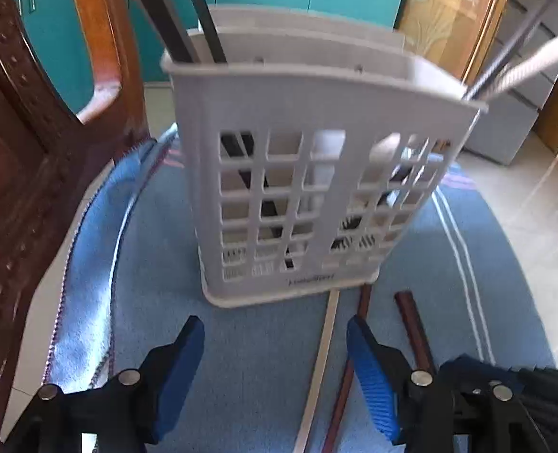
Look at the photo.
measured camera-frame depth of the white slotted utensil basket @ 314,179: 13.5 centimetres
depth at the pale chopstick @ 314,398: 15.9 centimetres
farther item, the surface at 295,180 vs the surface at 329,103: the surface at 295,180
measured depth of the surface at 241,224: 13.9 centimetres
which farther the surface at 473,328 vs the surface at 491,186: the surface at 491,186
